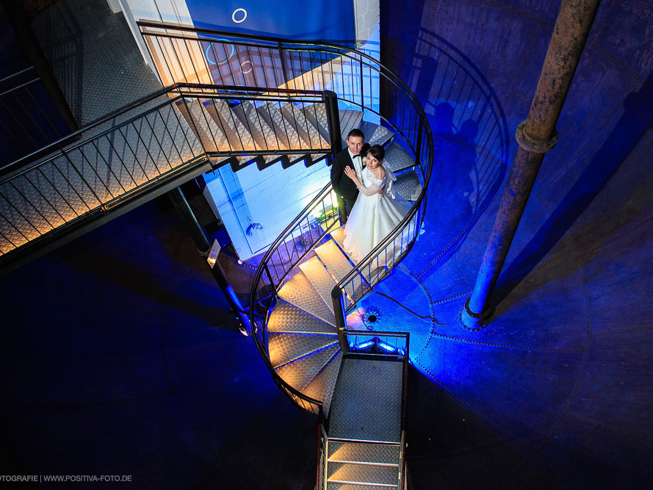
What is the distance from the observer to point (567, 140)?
5.43 meters

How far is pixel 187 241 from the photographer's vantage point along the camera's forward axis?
818 centimetres

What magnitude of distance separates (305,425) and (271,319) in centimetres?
169

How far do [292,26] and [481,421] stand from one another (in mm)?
6453

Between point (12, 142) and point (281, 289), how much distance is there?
177 inches

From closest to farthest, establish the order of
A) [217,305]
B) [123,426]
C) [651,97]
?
[651,97] → [123,426] → [217,305]

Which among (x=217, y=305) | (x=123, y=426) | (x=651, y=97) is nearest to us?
(x=651, y=97)

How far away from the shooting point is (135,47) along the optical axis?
6.89 meters

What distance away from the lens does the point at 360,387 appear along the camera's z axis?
6.21m

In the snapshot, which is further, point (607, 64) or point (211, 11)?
point (211, 11)

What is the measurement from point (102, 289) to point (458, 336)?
5299mm

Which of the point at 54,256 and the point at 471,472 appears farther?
the point at 54,256

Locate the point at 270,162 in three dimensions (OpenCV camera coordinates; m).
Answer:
(-0.78, -1.14, 6.04)

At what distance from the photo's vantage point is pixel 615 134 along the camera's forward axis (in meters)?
4.97

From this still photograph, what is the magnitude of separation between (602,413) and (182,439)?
5142 mm

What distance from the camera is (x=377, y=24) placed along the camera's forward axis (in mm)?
7720

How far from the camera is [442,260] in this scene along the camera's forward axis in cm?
647

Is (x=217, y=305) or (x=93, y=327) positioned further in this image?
(x=217, y=305)

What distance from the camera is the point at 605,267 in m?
5.13

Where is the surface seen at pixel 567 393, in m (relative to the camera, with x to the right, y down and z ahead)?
(2.84, 1.75, 5.20)

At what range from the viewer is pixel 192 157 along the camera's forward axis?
5.46 metres

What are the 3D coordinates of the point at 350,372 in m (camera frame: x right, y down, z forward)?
(0.34, 1.85, 6.34)

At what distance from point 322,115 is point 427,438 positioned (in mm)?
4834
